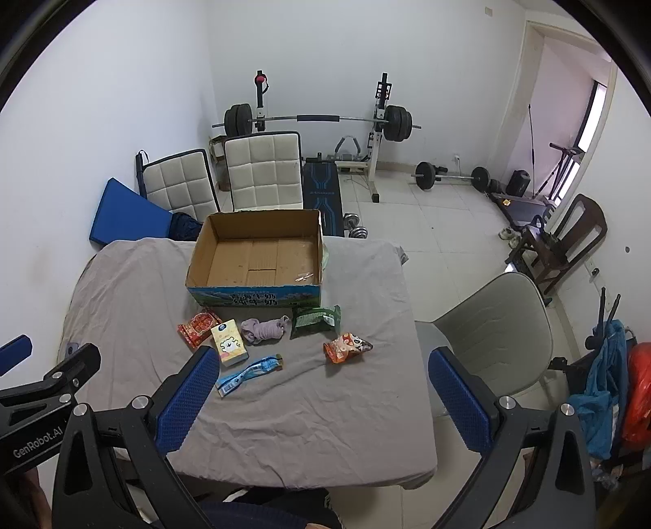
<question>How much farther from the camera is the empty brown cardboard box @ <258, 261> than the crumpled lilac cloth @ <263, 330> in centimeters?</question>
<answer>The gap is 15.0 centimeters.</answer>
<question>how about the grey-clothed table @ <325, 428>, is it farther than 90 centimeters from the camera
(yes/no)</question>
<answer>no</answer>
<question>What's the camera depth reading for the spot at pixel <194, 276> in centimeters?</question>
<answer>Depth: 58.2 centimeters.</answer>
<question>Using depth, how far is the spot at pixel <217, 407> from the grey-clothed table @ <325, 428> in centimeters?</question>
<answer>Straight line: 24.1 centimeters.</answer>
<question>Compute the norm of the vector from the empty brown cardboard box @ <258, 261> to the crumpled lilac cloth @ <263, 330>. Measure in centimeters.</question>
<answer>Around 23.0 centimeters.</answer>
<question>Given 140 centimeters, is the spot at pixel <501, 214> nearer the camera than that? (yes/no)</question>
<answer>no</answer>
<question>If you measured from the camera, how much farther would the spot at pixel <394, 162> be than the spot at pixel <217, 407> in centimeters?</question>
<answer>About 186.3 centimeters.</answer>
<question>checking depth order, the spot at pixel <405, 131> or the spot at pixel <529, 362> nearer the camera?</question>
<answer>The closer one is the spot at pixel <529, 362>.</answer>
